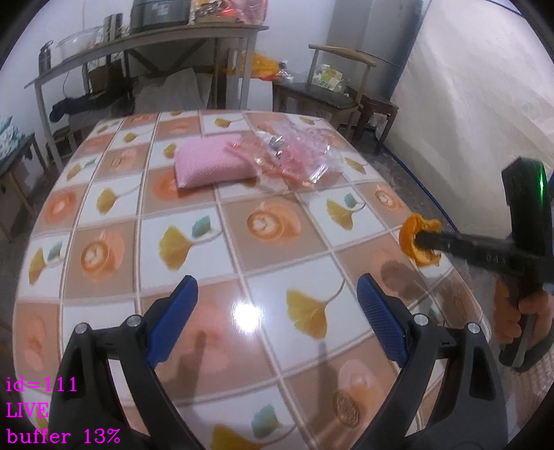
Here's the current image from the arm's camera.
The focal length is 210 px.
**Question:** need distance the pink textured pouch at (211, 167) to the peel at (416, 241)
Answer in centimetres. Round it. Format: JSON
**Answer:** {"value_cm": 25}

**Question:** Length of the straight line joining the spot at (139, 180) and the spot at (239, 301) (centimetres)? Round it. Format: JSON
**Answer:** {"value_cm": 22}

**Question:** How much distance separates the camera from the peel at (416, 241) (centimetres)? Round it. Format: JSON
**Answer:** {"value_cm": 19}

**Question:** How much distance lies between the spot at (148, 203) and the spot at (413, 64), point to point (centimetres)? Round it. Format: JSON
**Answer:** {"value_cm": 202}

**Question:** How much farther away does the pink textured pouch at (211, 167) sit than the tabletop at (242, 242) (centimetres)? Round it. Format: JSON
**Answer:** {"value_cm": 3}

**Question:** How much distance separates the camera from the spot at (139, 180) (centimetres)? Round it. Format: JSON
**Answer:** {"value_cm": 25}

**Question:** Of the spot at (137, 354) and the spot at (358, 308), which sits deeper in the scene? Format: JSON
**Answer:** {"value": "spot at (358, 308)"}

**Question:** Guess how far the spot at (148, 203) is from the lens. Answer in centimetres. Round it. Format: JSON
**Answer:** {"value_cm": 23}

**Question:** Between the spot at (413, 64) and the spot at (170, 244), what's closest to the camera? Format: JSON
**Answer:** {"value": "spot at (170, 244)"}

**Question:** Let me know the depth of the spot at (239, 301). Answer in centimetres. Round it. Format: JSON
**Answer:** {"value_cm": 17}

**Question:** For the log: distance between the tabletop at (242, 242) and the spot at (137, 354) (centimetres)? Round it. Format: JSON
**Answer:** {"value_cm": 17}

